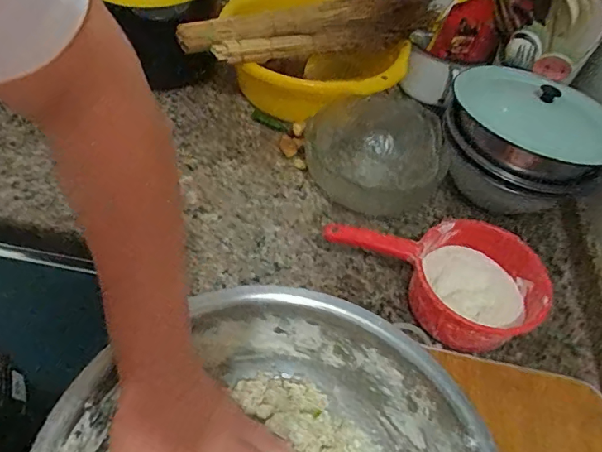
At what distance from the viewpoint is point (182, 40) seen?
26.51 inches

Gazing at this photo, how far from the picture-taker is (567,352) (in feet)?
1.94

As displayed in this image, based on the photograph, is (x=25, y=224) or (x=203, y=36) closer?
(x=25, y=224)

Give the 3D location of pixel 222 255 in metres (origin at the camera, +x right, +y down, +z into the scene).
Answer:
(-0.100, 0.037, 0.605)

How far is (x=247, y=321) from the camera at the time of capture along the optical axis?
455 mm

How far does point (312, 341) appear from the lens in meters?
0.47

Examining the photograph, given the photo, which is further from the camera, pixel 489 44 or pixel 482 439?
pixel 489 44

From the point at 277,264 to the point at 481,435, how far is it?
300mm

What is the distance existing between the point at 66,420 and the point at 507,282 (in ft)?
1.59

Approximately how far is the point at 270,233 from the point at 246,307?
0.676 feet

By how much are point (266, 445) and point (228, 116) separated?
570 mm

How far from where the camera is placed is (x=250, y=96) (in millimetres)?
807

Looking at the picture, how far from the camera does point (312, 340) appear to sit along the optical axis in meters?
0.47

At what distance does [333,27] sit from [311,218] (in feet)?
1.02

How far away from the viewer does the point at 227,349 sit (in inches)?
18.23

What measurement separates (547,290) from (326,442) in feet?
0.96

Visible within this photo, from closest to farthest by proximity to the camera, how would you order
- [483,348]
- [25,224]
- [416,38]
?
[483,348]
[25,224]
[416,38]

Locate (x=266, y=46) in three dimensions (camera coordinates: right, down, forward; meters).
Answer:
(-0.050, -0.259, 0.698)

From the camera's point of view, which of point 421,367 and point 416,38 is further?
point 416,38

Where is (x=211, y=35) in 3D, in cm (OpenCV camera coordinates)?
(-12.5, -26.6, 67.1)

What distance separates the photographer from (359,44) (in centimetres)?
75.9

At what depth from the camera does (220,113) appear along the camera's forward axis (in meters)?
0.81

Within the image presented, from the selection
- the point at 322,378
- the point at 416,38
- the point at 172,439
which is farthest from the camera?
the point at 416,38
